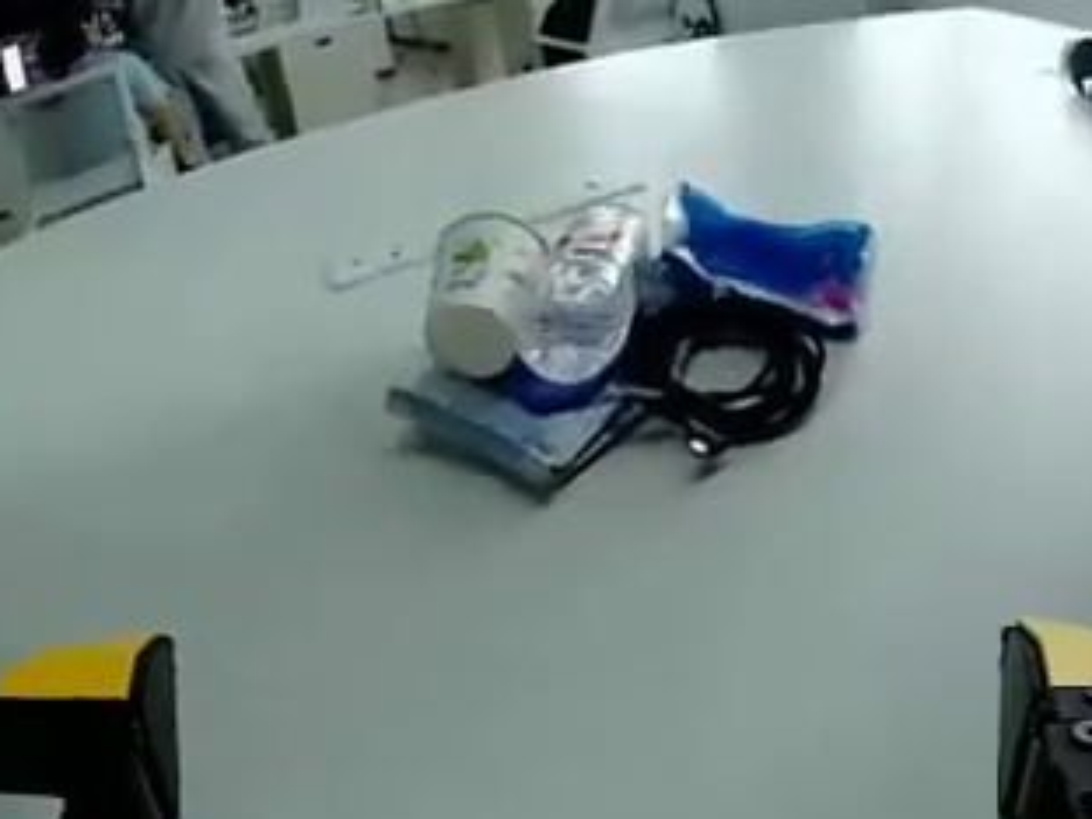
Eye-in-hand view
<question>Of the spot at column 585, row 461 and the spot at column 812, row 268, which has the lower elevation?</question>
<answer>The spot at column 585, row 461</answer>
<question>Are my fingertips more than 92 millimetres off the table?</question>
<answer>Yep</answer>
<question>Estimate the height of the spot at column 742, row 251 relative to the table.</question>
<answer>32 millimetres</answer>
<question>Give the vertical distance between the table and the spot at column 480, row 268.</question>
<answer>66 millimetres</answer>
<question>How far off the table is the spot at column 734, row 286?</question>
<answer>25 millimetres</answer>
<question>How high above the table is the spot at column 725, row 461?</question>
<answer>0 millimetres</answer>
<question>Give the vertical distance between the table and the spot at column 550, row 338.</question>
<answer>35 millimetres</answer>
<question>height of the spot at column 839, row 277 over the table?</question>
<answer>20 millimetres</answer>
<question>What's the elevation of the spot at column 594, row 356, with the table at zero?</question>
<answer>25 millimetres</answer>
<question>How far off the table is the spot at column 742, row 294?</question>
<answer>22 millimetres</answer>
